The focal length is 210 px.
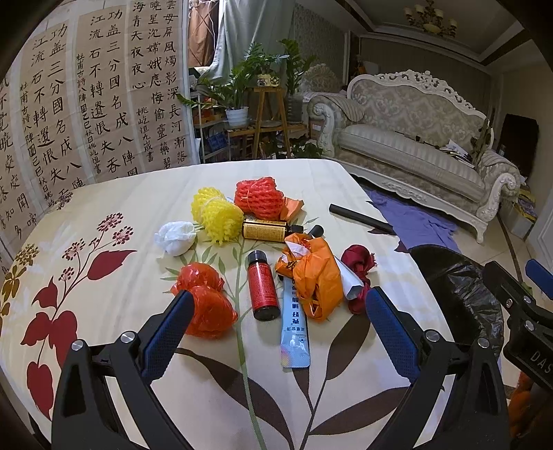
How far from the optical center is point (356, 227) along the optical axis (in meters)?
0.277

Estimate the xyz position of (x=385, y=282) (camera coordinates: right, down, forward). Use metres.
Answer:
(0.117, 0.054, 0.208)

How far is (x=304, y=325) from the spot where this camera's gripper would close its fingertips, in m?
0.064

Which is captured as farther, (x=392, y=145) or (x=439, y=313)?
(x=392, y=145)

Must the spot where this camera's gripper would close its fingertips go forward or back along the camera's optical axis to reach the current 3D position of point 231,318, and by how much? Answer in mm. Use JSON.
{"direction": "forward", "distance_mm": 27}

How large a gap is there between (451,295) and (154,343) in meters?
0.494

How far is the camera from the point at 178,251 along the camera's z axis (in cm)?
22.4

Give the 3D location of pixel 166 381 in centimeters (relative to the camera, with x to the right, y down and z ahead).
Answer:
(-9.4, 12.4, 12.5)

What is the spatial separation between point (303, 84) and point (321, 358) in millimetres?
3406

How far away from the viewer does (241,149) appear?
1653mm

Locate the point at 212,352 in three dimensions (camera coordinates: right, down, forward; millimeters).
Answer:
(-57, 101, 152)

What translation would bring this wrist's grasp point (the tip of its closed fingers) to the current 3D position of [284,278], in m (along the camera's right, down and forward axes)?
(0.005, 0.009, 0.072)

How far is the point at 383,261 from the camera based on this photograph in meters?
0.231

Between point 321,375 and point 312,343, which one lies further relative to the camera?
point 312,343

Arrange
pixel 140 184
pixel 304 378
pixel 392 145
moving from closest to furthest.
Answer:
1. pixel 304 378
2. pixel 140 184
3. pixel 392 145

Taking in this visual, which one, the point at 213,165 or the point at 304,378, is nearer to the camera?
the point at 304,378

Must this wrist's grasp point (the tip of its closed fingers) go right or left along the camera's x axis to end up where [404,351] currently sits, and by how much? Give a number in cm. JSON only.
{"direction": "right", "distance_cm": 5.0}

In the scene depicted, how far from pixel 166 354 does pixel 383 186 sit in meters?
1.761

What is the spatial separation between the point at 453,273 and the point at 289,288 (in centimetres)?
38.7

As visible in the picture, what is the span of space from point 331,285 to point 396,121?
7.142 ft

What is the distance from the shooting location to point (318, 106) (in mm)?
1522

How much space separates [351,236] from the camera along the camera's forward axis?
0.266 m

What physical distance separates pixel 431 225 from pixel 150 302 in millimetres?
1681

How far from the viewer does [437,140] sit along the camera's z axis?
1465 millimetres

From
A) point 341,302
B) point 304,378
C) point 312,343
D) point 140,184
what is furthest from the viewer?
point 140,184

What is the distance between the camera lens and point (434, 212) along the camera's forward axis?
1.400 meters

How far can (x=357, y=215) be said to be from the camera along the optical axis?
0.286 metres
